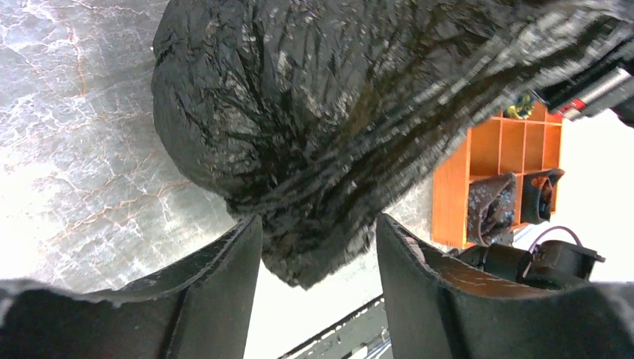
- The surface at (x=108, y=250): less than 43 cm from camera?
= Yes.
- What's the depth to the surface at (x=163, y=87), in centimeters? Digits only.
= 18.6
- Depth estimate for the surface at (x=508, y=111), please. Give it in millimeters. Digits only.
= 455
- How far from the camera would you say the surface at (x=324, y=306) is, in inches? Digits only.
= 13.7
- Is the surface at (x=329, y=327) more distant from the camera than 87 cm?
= No.
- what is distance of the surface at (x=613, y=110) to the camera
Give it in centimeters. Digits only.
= 24.2
